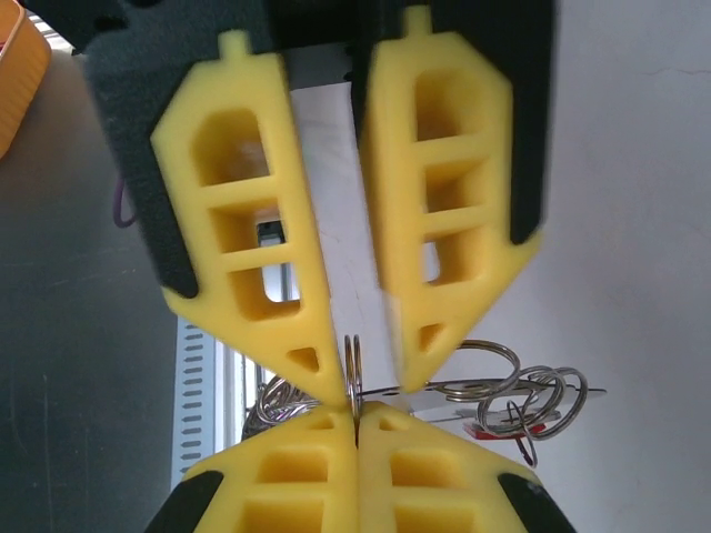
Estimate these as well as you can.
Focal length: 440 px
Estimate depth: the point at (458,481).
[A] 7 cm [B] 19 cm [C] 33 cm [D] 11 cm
A
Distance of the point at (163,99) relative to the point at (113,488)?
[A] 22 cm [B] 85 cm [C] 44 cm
C
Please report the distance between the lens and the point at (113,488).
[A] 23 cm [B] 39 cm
B
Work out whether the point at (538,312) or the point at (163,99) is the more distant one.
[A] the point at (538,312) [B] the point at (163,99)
A
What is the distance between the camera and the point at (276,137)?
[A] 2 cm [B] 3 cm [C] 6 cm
C
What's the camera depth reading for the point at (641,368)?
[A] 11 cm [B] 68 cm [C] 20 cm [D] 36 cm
D
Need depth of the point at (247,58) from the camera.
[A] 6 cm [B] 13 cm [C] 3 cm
A
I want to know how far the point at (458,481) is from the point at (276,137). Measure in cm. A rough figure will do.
6 cm.
